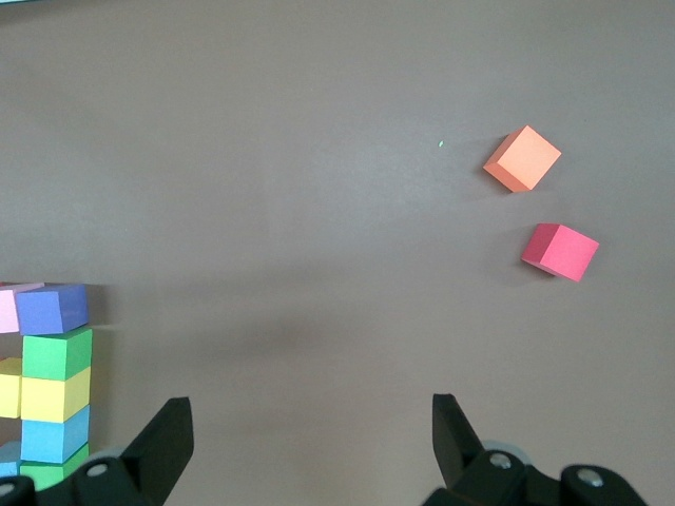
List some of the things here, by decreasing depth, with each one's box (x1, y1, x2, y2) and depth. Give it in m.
- light blue cube: [20, 406, 90, 464], 0.567 m
- yellow cube: [21, 367, 91, 423], 0.561 m
- green cube: [22, 327, 93, 381], 0.558 m
- dark blue cube: [16, 285, 89, 335], 0.550 m
- pink cube: [521, 223, 599, 283], 0.549 m
- pink cube: [0, 283, 44, 333], 0.542 m
- orange cube: [483, 125, 561, 192], 0.534 m

